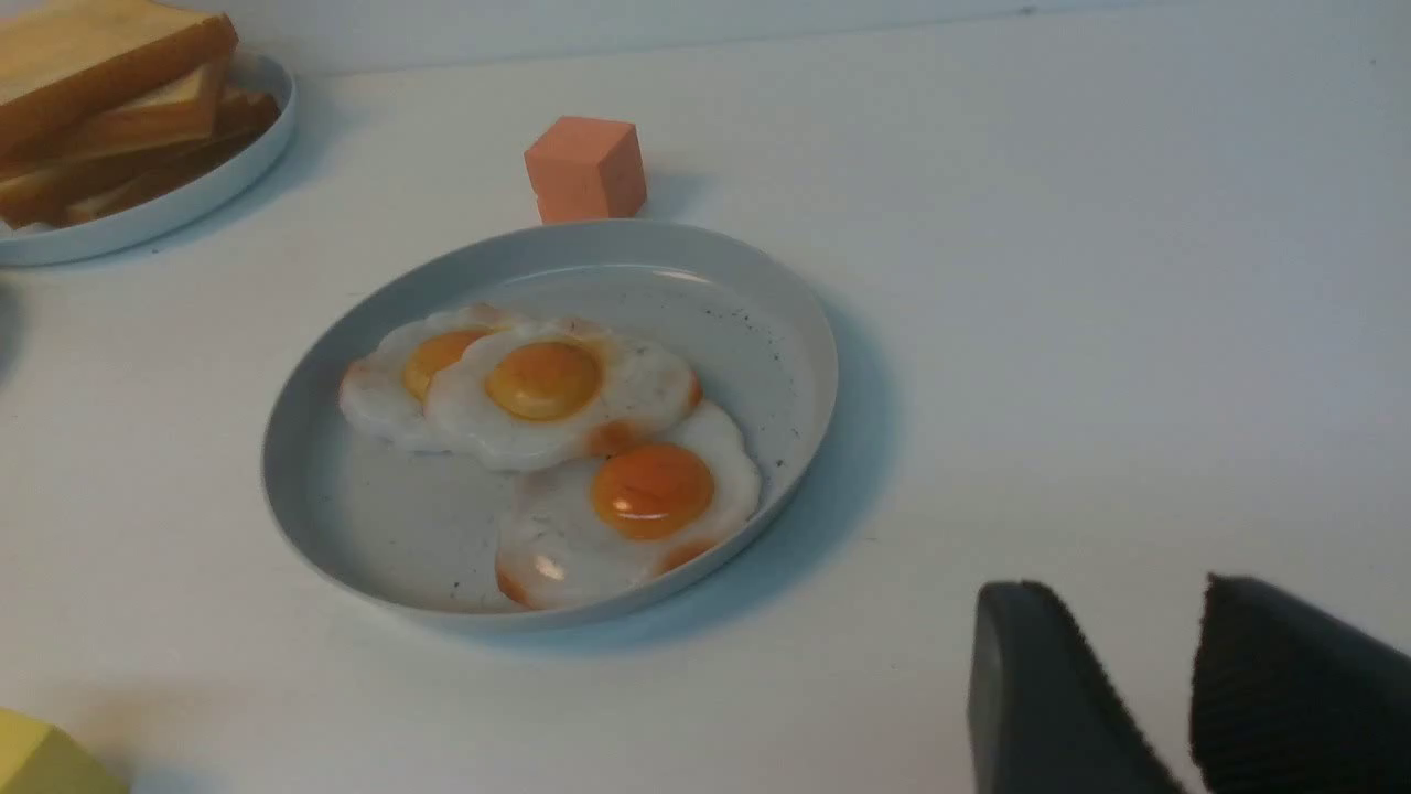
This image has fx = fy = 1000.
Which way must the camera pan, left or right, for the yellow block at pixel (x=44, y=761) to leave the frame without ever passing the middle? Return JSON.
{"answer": "right"}

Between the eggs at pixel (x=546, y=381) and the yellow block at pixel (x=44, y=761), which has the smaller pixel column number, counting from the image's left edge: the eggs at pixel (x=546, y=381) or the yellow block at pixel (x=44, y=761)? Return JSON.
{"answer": "the yellow block"}

